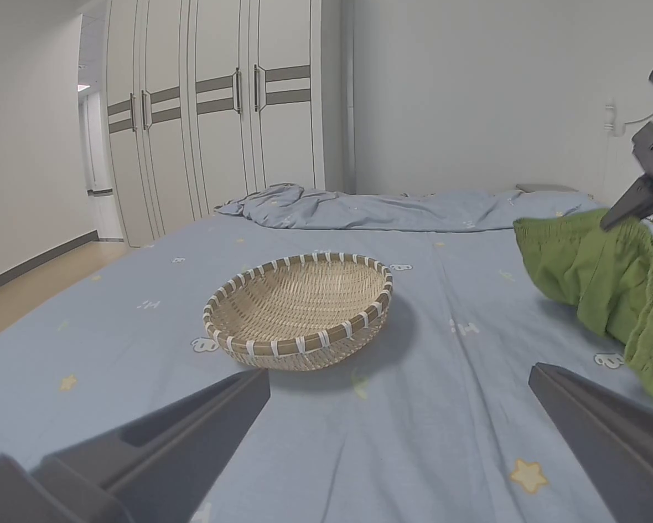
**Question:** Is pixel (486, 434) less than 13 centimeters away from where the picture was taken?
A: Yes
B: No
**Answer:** B

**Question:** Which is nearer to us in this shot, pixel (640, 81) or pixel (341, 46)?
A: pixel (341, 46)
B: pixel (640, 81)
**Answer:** B

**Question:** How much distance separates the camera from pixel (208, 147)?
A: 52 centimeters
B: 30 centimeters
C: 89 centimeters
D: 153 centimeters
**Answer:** D

